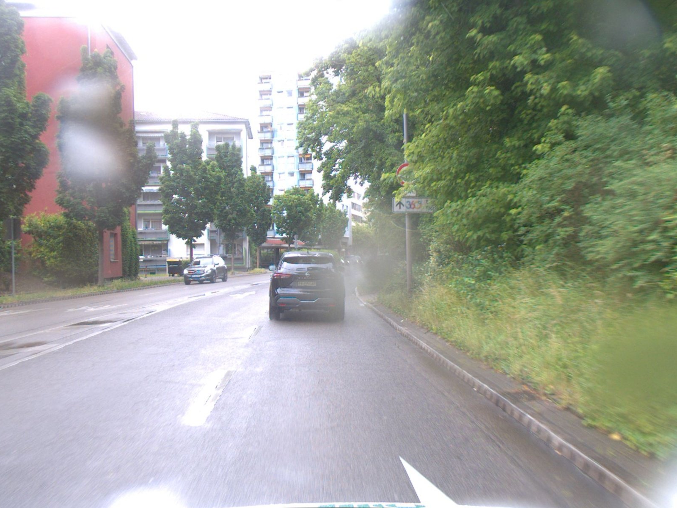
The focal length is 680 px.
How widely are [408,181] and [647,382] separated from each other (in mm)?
10635

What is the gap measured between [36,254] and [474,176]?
92.4 feet

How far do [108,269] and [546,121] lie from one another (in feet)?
108

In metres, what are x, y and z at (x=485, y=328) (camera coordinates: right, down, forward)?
(2.30, 1.12, 10.74)

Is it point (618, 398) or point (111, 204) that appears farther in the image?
point (111, 204)

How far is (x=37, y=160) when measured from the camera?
2597 centimetres

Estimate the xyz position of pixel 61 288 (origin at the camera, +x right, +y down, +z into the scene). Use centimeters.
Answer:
(-1434, 172, 3537)

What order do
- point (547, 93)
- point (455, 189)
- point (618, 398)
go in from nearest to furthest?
point (618, 398)
point (547, 93)
point (455, 189)

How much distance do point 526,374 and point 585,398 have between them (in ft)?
6.28

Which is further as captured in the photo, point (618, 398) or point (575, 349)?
point (575, 349)

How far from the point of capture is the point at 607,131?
9982 millimetres

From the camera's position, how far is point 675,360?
562 centimetres

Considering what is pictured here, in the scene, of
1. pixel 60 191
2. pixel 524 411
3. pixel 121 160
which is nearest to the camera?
pixel 524 411

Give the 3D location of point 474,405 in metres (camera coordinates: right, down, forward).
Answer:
(1.44, 1.53, 7.27)

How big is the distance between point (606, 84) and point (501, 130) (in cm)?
349

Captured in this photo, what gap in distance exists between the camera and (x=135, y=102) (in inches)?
1925

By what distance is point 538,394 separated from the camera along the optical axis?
7.13 metres

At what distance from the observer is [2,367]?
9.63 metres

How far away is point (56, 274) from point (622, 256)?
1272 inches

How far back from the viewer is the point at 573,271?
10.6m

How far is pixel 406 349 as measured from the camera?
1196cm

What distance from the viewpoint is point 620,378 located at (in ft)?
20.0

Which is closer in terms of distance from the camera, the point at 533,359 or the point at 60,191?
the point at 533,359
